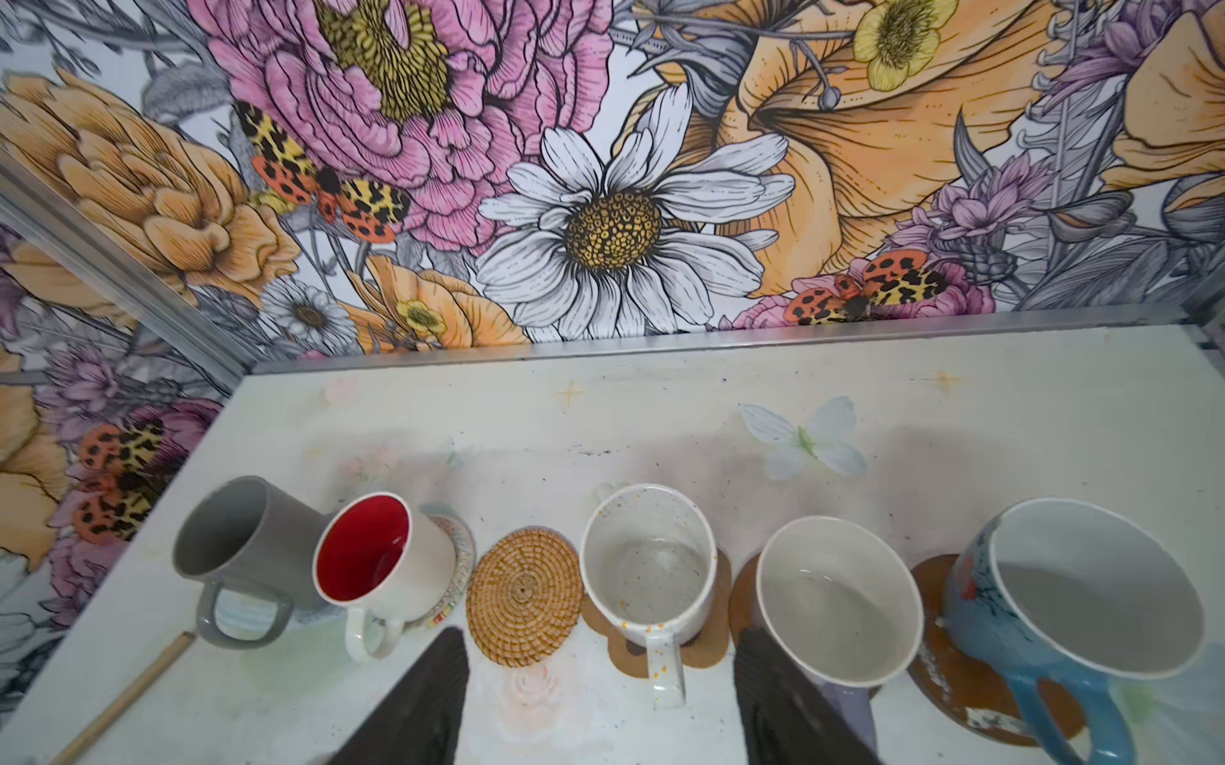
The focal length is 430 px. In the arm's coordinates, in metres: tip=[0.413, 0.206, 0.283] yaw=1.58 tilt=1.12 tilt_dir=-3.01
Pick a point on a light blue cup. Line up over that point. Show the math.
Light blue cup: pixel (1074, 597)
Spot straight below the gripper: (674, 710)
Gap right in the image: about 0.243 m
Gap up in the image: about 0.051 m
Image right, in the arm's axes = (cos(yaw), sin(yaw)) = (cos(1.58), sin(1.58)) = (-0.009, 1.000)
Image up, in the arm's axes = (-sin(yaw), cos(yaw)) = (-1.000, -0.009)
Move = gap right * image right + gap up * image up = 0.243 * (-0.009, 1.000) + 0.051 * (-1.000, -0.009) = (-0.053, 0.243) m
New position = tip + move = (0.413, 0.206) + (-0.053, 0.243) = (0.360, 0.449) m
Length of the move = sqrt((-0.053)^2 + 0.243^2) = 0.249 m
Already lined up (within 0.02 m)? 0.249 >= 0.02, so no
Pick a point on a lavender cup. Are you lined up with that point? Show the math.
Lavender cup: pixel (834, 597)
Spot straight below the gripper: (674, 710)
Gap right in the image: about 0.121 m
Gap up in the image: about 0.067 m
Image right, in the arm's axes = (cos(yaw), sin(yaw)) = (cos(1.58), sin(1.58)) = (-0.009, 1.000)
Image up, in the arm's axes = (-sin(yaw), cos(yaw)) = (-1.000, -0.009)
Move = gap right * image right + gap up * image up = 0.121 * (-0.009, 1.000) + 0.067 * (-1.000, -0.009) = (-0.068, 0.120) m
New position = tip + move = (0.413, 0.206) + (-0.068, 0.120) = (0.345, 0.326) m
Length of the move = sqrt((-0.068)^2 + 0.120^2) = 0.138 m
Lined up (within 0.02 m)? 0.138 >= 0.02, so no
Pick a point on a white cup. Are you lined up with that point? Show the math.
White cup: pixel (649, 569)
Spot straight below the gripper: (674, 710)
Gap right in the image: about -0.016 m
Gap up in the image: about 0.095 m
Image right, in the arm's axes = (cos(yaw), sin(yaw)) = (cos(1.58), sin(1.58)) = (-0.009, 1.000)
Image up, in the arm's axes = (-sin(yaw), cos(yaw)) = (-1.000, -0.009)
Move = gap right * image right + gap up * image up = -0.016 * (-0.009, 1.000) + 0.095 * (-1.000, -0.009) = (-0.095, -0.017) m
New position = tip + move = (0.413, 0.206) + (-0.095, -0.017) = (0.318, 0.189) m
Length of the move = sqrt((-0.095)^2 + (-0.017)^2) = 0.097 m
Lined up (within 0.02 m)? 0.097 >= 0.02, so no
